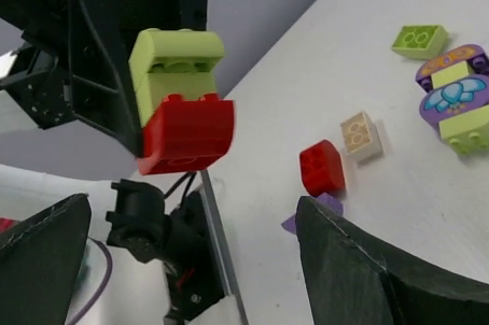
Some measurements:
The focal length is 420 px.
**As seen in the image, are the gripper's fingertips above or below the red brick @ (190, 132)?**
below

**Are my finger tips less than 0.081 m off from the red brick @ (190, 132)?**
yes

